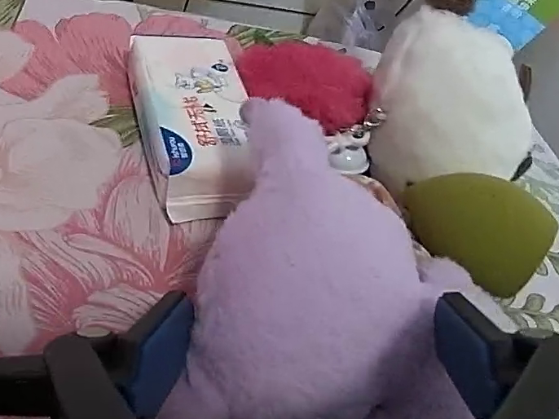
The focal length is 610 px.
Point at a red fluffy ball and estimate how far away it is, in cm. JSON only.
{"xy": [303, 80], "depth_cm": 23.5}
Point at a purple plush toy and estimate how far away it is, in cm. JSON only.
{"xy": [311, 296], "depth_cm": 14.3}
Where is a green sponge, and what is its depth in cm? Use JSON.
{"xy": [478, 231], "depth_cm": 19.6}
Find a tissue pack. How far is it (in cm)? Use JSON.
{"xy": [193, 125], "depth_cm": 21.3}
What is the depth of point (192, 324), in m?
0.146
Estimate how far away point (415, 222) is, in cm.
21.3
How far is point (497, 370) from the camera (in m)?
0.108
